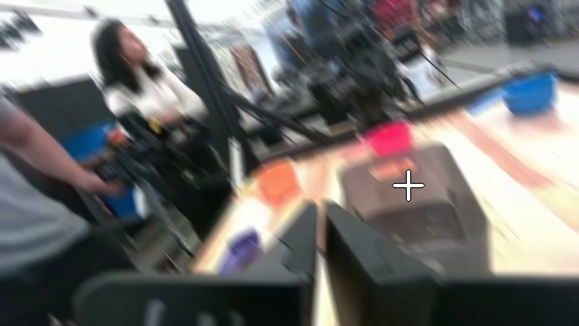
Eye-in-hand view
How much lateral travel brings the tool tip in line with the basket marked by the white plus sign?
0.137 meters to the right to line up with the basket marked by the white plus sign.
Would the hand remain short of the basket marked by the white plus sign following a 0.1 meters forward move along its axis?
Yes
